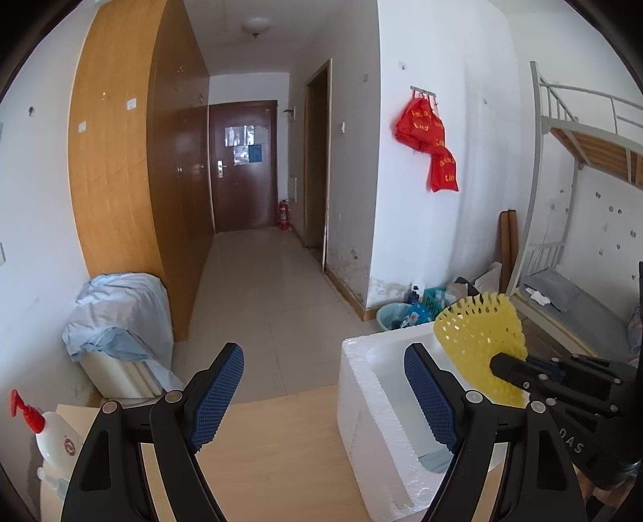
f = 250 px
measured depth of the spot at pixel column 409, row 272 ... 167 cm
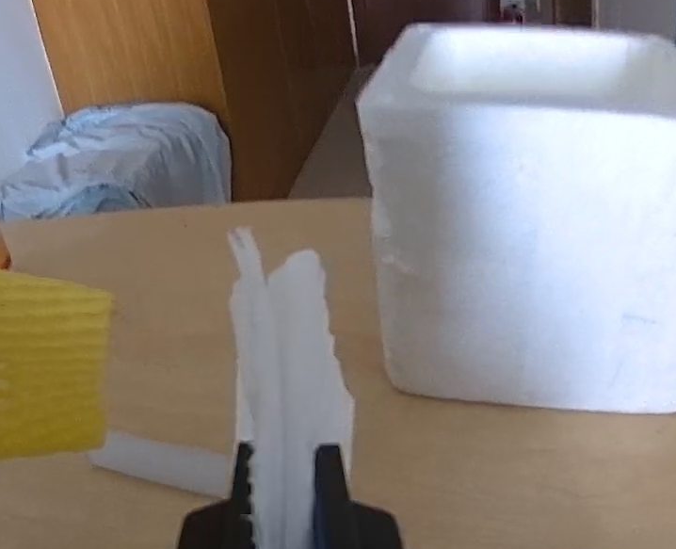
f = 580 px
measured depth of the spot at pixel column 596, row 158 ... 20 cm
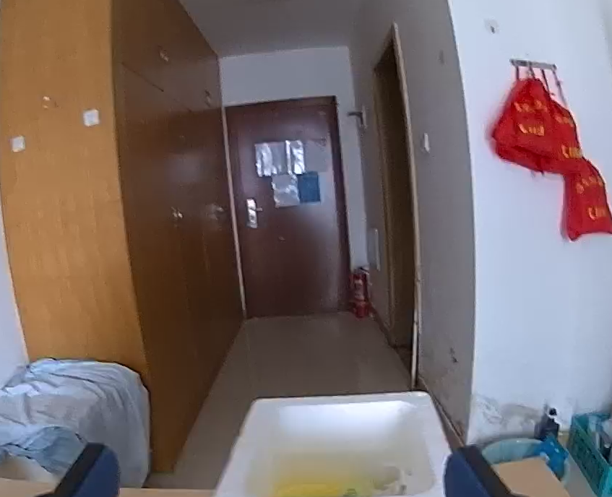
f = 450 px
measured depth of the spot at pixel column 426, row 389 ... 218 cm
